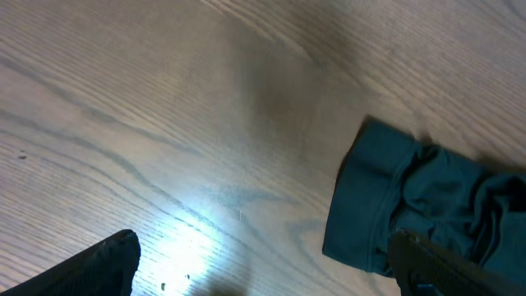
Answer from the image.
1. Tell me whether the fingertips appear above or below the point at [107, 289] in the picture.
above
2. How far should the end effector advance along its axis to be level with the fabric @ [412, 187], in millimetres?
roughly 235 millimetres
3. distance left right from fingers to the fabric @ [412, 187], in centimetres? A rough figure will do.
20 centimetres to the right
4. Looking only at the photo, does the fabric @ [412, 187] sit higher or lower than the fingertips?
higher
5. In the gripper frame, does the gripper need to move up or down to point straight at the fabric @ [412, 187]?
down
